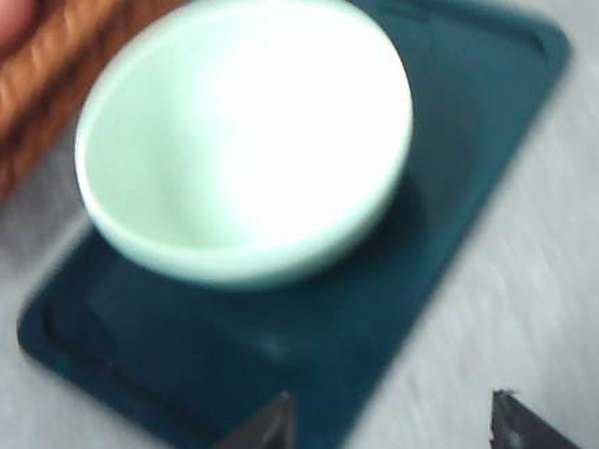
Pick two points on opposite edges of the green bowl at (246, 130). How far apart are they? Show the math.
Actual span ~ 13.4 cm
Opposite edges: (76, 137), (410, 137)
Apparent span = 410 - 76 = 334 px
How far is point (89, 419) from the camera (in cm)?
26.6
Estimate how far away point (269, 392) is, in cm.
25.7
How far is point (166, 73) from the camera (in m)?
0.273
